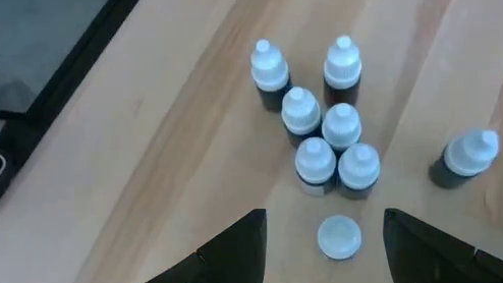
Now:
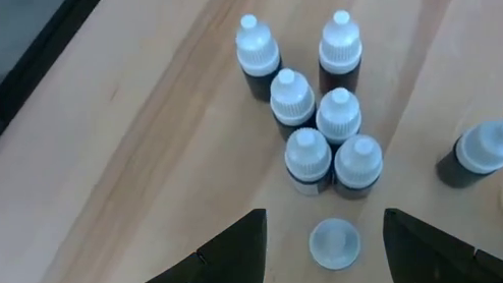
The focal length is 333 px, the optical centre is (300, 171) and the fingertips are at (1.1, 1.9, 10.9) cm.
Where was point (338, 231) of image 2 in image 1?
[342, 227]
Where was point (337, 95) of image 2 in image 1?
[340, 109]
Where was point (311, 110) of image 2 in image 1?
[317, 121]
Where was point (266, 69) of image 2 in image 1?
[277, 85]
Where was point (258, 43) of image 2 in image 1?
[270, 63]
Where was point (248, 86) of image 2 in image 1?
[261, 98]
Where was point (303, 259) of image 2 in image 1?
[311, 251]
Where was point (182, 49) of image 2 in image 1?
[201, 63]
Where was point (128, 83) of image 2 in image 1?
[152, 96]
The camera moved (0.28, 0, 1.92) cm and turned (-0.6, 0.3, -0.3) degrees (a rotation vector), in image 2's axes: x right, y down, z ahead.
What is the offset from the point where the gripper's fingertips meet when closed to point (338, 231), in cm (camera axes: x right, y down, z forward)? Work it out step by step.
Same point in image 1: (342, 227)
Lens distortion: small
With the camera's turn undone = (342, 227) rotated by (0.6, -0.3, 0.3) degrees = (340, 224)
Parallax in y = 224 − 231 = -7 px, too small to triangulate
Estimated depth ≈ 11.1 cm
Right of the camera = (x − centre x) × depth ÷ focal length = (338 − 300) × 11.1 ÷ 333 = 1.3 cm
Down from the camera = (y − centre y) × depth ÷ focal length = (231 − 171) × 11.1 ÷ 333 = 2.0 cm
From the fingertips = (right, down, depth) − fingertips = (1.3, 2.0, 11.1) − (1.1, 1.9, 10.9) = (0.2, 0.1, 0.2) cm
Between the fingers? yes
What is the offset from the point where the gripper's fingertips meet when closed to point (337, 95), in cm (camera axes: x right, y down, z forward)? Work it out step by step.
Same point in image 1: (340, 109)
Lens distortion: small
With the camera's turn undone = (340, 109) rotated by (0.6, -0.3, 0.3) degrees = (339, 106)
Parallax in y = 106 − 95 = 11 px
Pixels from centre = 106 − 171 = -65 px
Depth = (focal length × move down − pixels from centre × move ahead) ÷ parallax = (333 × 0 − (-65) × 1.92) ÷ 11 = (0 − (-124.8)) ÷ 11 = 124.8 ÷ 11 = 11.3 cm
Right of the camera = (x − centre x) × depth ÷ focal length = (337 − 300) × 11.3 ÷ 333 = 1.3 cm
Down from the camera = (y − centre y) × depth ÷ focal length = (95 − 171) × 11.3 ÷ 333 = -2.6 cm
From the fingertips = (right, down, depth) − fingertips = (1.3, -2.6, 11.3) − (1.1, 1.9, 10.9) = (0.2, -4.5, 0.4) cm
Between the fingers? no
